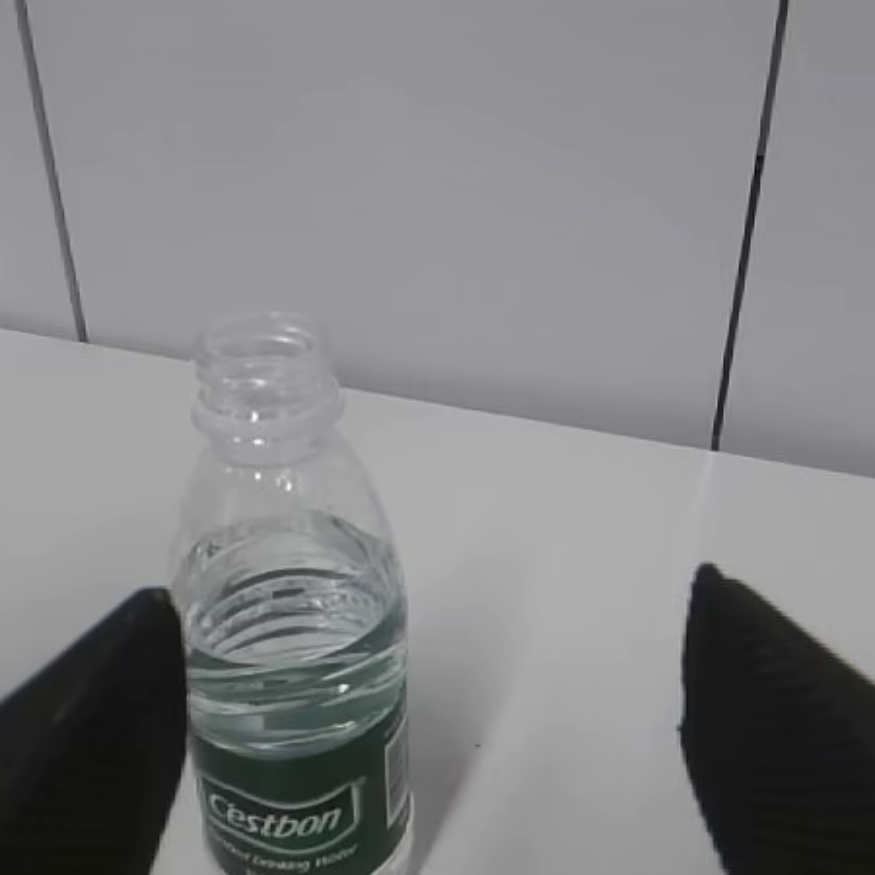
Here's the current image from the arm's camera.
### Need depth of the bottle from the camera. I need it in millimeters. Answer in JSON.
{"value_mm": 222}

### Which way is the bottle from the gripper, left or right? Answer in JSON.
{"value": "left"}

